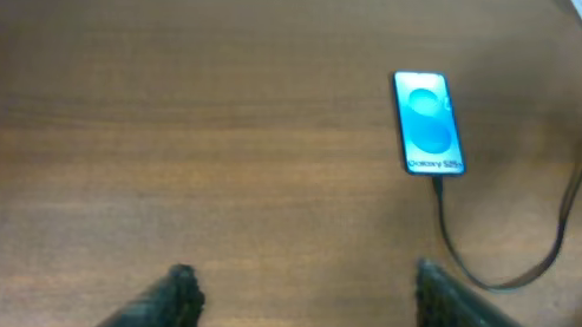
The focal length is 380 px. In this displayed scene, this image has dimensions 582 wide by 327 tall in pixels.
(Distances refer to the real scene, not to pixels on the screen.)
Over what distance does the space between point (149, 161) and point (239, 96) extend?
0.138 meters

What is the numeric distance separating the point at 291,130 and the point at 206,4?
0.250 metres

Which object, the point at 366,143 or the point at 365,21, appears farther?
the point at 365,21

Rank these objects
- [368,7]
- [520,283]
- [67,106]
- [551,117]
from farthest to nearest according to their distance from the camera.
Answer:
[368,7] → [551,117] → [67,106] → [520,283]

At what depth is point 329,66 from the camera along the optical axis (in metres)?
0.535

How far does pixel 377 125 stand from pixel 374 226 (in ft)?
0.446

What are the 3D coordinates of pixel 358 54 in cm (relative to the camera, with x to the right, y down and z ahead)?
(9.8, -15.8, 54.9)

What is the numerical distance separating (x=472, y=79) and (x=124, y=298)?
20.58 inches

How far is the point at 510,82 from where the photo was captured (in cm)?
54.6

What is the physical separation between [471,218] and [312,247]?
0.195 m

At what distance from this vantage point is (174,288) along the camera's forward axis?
0.266 ft

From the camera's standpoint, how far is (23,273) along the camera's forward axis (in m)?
0.392

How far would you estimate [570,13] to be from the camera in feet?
2.055

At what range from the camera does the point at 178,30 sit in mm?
545

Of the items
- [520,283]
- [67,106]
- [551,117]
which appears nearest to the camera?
[520,283]

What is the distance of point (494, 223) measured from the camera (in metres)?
0.446

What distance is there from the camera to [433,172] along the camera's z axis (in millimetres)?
463

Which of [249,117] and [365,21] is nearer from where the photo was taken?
[249,117]

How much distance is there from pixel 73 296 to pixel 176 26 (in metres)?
0.367

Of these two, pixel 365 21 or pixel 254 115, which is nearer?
pixel 254 115

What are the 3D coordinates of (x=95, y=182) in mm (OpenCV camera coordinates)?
(-217, 21, 437)

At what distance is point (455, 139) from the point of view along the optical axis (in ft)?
1.590

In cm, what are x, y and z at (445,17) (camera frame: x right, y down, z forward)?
(25.1, -23.7, 59.9)
